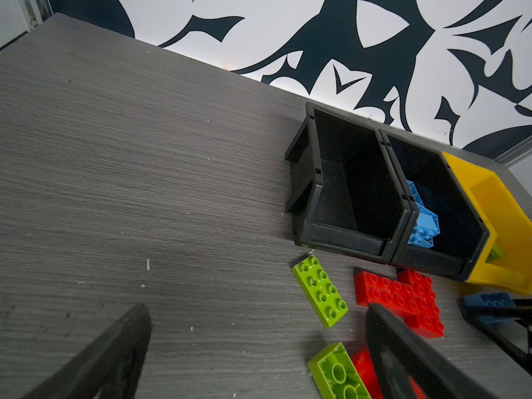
The side offset from the fingertips to the studs-up green brick at (x=330, y=306) works out to 3.1 in right.
To center on the yellow bin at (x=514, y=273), the arm must translate right.
Ignoring sideways offset, the studs-up green brick at (x=330, y=306) is ahead of the fingertips along the approach axis by 3.7 in.
